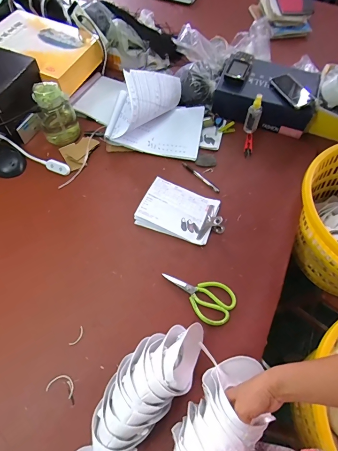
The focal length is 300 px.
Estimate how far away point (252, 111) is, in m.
0.95
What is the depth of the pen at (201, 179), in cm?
92.4
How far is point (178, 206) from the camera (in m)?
0.83
